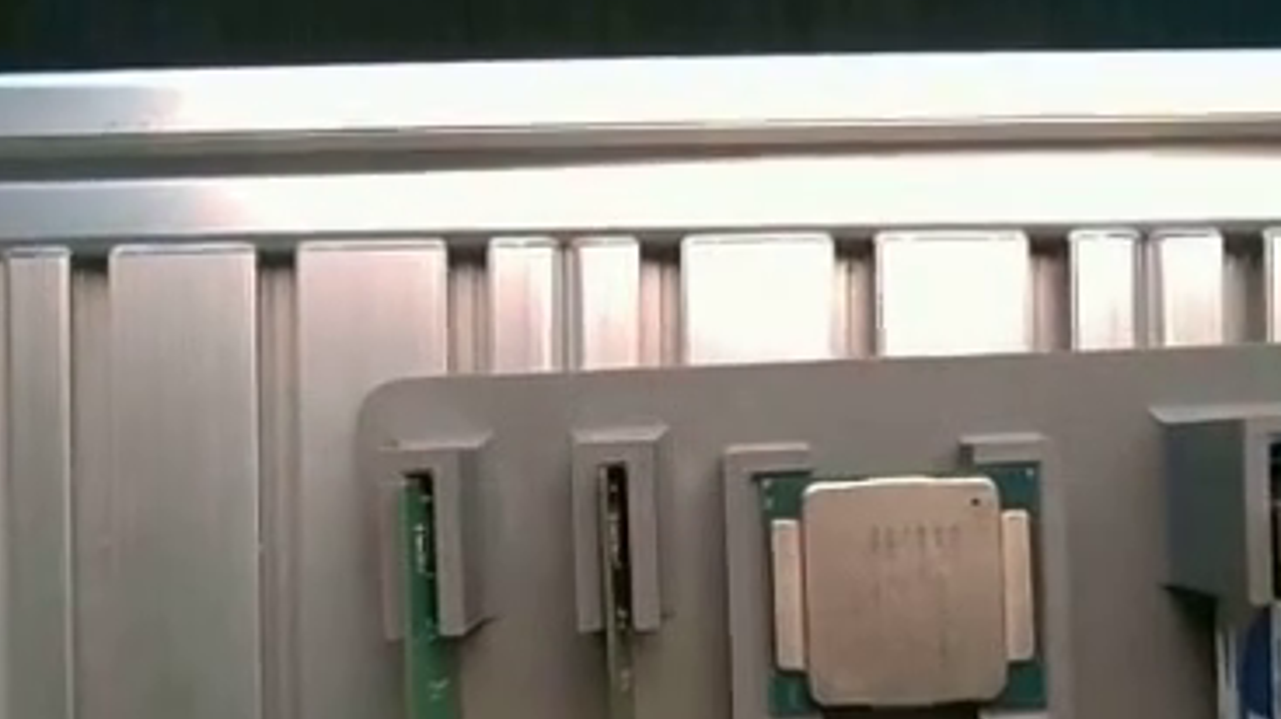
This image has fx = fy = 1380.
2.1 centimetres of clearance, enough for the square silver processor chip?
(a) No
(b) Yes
(a)
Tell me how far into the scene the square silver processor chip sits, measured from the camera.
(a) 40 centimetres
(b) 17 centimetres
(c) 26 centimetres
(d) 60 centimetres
(c)
